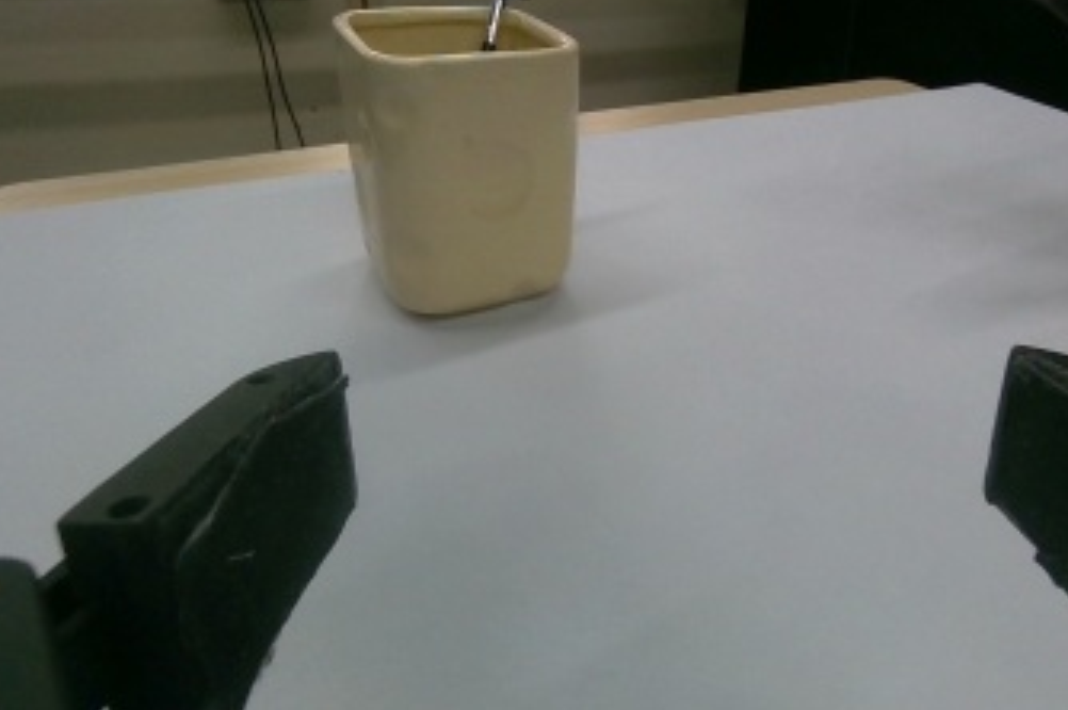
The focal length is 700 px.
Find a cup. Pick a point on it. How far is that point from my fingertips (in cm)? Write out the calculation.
Where the fingertips would meet: pixel (661, 378), depth ≈ 11.4 cm
Cup: pixel (458, 113), depth ≈ 24.5 cm
Ahead = object depth - fingertip depth = 24.5 - 11.4 = 13.1 cm
Right of the fingertips ≈ -6.0 cm
Down from the fingertips ≈ -8.5 cm
Straight-line distance = √(ahead² + right² + down²) = √(13.1² + (-6.0)² + (-8.5)²) = 16.7 cm
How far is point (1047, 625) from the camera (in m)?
0.195
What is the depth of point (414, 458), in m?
0.232
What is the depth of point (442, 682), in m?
0.172
